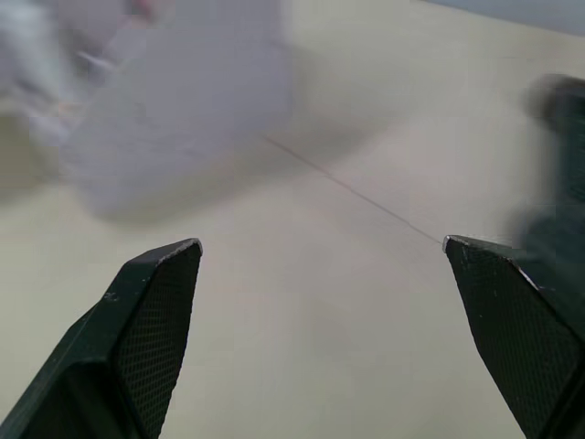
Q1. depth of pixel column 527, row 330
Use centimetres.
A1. 6.7 cm

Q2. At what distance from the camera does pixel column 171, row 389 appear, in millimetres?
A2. 76 mm

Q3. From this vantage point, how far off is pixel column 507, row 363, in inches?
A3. 2.9 in

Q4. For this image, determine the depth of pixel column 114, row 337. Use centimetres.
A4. 5.8 cm

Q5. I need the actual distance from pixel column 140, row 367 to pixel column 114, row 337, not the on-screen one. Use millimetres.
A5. 9 mm

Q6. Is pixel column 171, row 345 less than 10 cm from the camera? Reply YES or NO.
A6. YES

